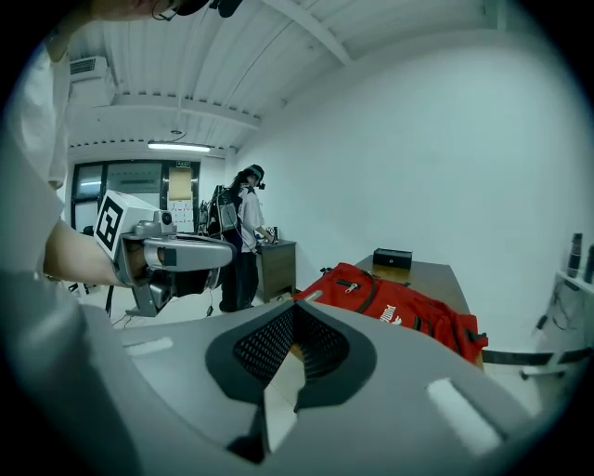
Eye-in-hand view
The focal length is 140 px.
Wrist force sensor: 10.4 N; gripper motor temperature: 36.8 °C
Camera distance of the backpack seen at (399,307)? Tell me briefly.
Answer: About 0.3 m.
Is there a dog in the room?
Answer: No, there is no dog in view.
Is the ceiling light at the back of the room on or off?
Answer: On
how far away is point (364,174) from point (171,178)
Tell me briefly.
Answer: approx 4.2 m
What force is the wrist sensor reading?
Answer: 10.4 N
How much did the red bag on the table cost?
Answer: The photo doesn't show what the red bag cost, so I can't tell.
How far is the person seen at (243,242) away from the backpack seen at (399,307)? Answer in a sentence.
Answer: I'd say 1.3 m.
